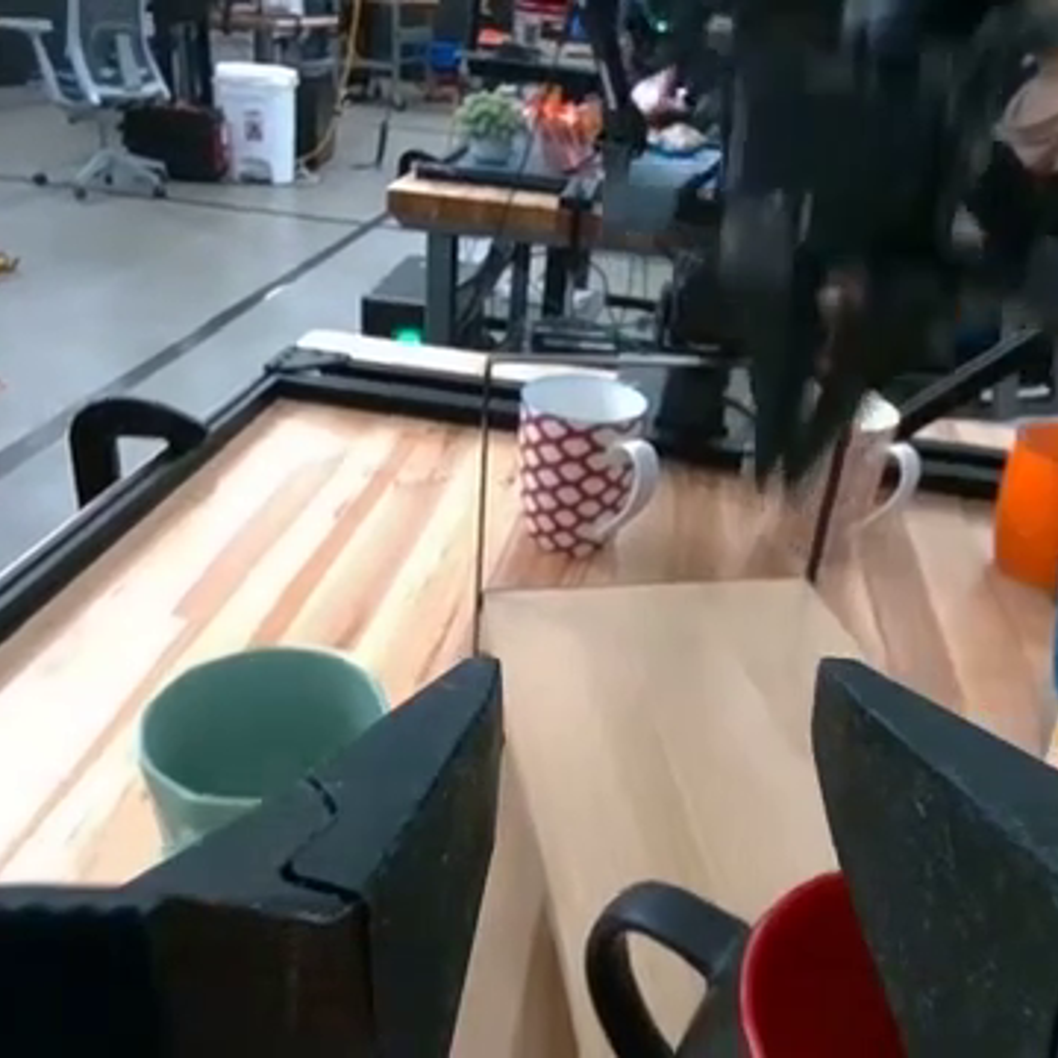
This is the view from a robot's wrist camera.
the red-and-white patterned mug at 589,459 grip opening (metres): 0.09
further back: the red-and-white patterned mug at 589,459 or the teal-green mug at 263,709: red-and-white patterned mug
